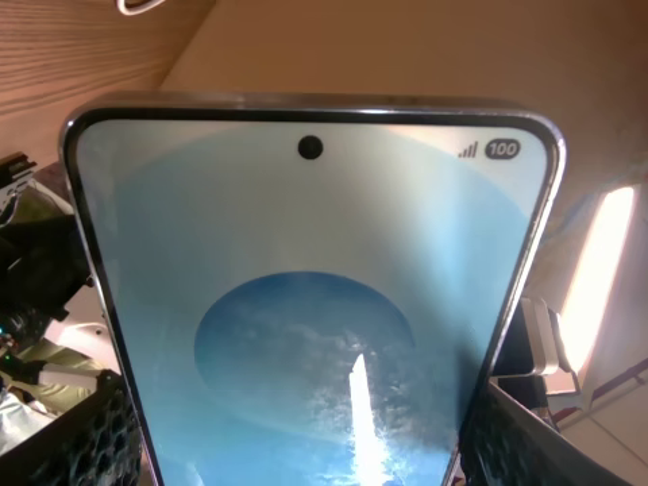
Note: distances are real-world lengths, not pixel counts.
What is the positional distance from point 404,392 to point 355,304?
2.3 cm

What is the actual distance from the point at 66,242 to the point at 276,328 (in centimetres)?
46.7

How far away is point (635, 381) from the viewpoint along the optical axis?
243.2cm

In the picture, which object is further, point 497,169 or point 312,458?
point 312,458

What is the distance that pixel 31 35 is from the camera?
368mm

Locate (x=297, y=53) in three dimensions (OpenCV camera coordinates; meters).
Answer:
(-0.049, -0.350, 0.805)

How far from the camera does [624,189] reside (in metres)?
2.21

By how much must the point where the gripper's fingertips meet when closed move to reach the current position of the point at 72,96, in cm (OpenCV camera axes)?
(-31.0, -21.8, 43.6)

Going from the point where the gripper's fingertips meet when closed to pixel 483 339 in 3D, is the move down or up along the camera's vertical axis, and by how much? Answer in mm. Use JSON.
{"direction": "up", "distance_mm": 17}

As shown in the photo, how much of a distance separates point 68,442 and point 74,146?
4.3 cm

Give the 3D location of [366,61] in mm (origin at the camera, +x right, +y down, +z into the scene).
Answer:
(77, -333, 807)

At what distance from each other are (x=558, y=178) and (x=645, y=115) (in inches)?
38.25

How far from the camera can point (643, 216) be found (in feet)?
8.00

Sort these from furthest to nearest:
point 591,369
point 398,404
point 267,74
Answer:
point 591,369, point 267,74, point 398,404

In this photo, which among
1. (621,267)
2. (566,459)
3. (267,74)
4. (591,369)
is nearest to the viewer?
(566,459)

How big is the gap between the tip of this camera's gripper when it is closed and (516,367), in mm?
185

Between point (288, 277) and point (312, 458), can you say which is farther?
point (312, 458)

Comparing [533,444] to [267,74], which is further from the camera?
[267,74]

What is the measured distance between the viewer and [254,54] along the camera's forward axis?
81.0 centimetres

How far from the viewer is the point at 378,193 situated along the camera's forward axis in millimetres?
63

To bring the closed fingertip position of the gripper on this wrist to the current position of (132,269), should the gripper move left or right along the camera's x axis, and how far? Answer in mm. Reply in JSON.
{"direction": "left", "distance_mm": 25}

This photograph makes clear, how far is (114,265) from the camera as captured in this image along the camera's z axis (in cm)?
6.8

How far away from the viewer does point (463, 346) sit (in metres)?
0.08

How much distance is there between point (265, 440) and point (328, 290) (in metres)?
0.04

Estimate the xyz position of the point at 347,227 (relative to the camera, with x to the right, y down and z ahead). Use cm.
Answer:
(0.3, -0.2, 6.6)

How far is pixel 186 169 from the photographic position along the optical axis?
0.199ft

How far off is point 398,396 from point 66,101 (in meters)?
0.59
